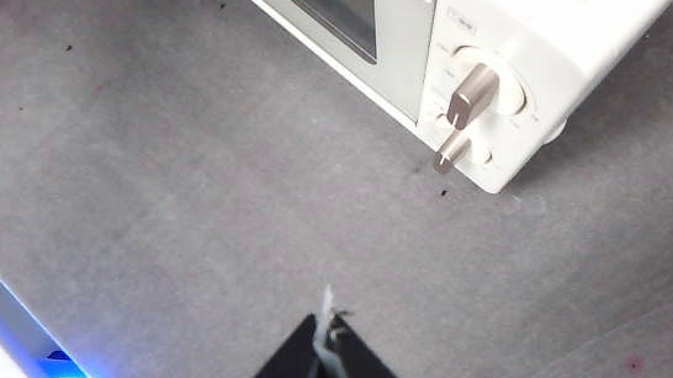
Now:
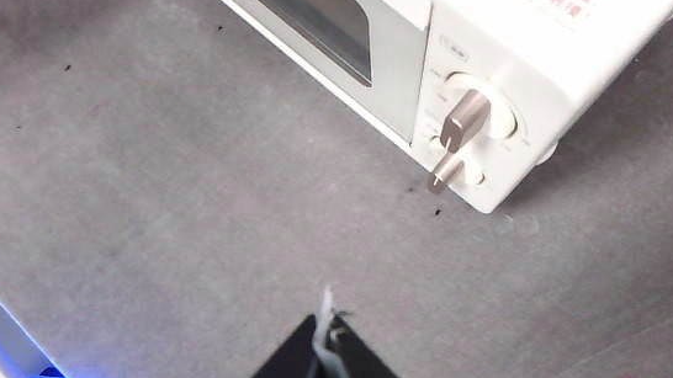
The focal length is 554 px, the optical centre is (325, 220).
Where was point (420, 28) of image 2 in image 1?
[427, 1]
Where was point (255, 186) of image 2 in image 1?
[259, 167]
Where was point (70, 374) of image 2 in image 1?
[77, 357]
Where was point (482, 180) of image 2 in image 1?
[489, 159]
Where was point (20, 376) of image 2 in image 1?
[27, 358]
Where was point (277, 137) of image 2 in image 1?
[281, 117]
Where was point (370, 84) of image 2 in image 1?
[375, 61]
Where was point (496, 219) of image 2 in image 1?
[503, 199]
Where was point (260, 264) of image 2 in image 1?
[265, 245]
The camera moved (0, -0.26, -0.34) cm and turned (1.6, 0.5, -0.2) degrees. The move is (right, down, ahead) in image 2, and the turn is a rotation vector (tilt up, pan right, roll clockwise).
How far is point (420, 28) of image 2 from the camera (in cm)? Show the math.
Match in image 1: (427, 1)
Lens distortion: small
Corrected for the turn = (427, 1) rotated by (-1.6, -0.5, 0.2) degrees = (422, 19)
Parallax in y = 19 - 28 = -9 px, too small to triangulate
Estimated depth ≈ 22.4 cm
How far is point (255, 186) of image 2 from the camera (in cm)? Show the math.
Match in image 1: (259, 167)
Lens distortion: small
Corrected for the turn = (259, 167) rotated by (-1.6, -0.5, 0.2) degrees = (254, 182)
Parallax in y = 182 - 186 = -4 px, too small to triangulate
Estimated depth ≈ 40.3 cm
